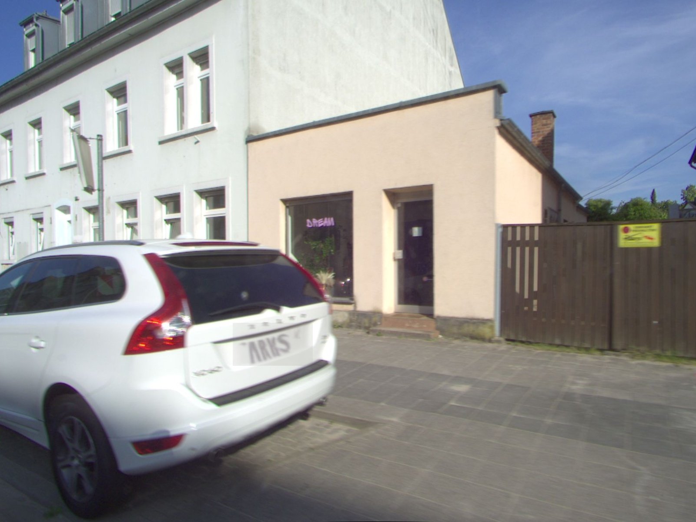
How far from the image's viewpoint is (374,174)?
25.5 ft

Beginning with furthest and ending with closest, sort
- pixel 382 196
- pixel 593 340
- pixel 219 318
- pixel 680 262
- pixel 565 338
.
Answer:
1. pixel 382 196
2. pixel 565 338
3. pixel 593 340
4. pixel 680 262
5. pixel 219 318

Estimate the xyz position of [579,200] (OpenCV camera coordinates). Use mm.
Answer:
(7869, -1976, 14085)

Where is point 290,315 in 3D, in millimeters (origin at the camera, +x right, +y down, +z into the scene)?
(-394, 361, 2984)

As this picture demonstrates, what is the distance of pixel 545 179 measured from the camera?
9682mm

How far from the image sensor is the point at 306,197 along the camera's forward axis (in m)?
8.82

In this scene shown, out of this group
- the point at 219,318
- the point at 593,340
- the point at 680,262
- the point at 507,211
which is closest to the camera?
the point at 219,318

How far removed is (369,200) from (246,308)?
535 cm

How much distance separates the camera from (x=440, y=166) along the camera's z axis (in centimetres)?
699

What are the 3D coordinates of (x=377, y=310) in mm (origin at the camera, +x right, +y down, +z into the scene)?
(551, 873, 7724)

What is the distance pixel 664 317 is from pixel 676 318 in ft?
0.42

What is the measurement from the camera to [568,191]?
1222cm

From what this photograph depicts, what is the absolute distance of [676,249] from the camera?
5124 millimetres

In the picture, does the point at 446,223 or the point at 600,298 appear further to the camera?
the point at 446,223

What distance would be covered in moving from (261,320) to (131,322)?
28.3 inches

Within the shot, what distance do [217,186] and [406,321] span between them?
5733 millimetres

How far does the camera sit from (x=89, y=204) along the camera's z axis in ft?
45.8

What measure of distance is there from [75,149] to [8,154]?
14.8 m

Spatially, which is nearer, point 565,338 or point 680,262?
point 680,262

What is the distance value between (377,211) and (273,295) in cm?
497

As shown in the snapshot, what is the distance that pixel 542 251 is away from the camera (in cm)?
606

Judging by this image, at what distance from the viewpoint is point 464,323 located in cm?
672

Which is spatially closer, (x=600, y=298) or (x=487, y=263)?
(x=600, y=298)
